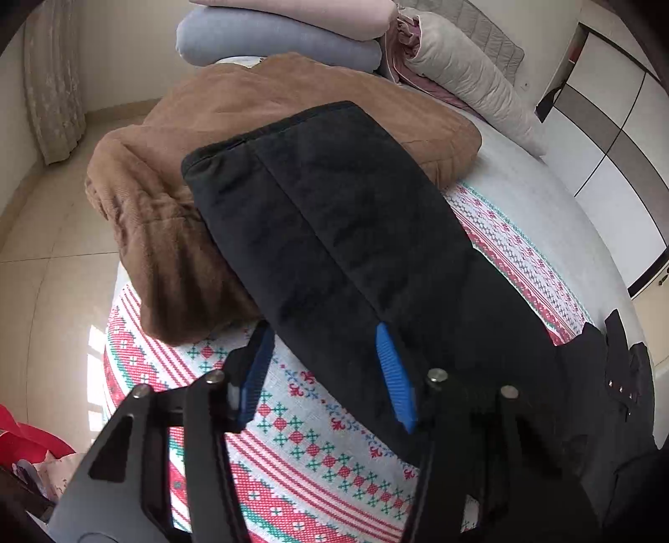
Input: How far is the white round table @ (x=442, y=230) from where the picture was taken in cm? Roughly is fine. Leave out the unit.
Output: no white round table in view
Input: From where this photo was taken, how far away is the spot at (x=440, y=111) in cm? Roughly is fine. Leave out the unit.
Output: 39
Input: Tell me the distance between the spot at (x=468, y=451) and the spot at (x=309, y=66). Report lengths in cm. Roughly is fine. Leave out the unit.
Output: 52
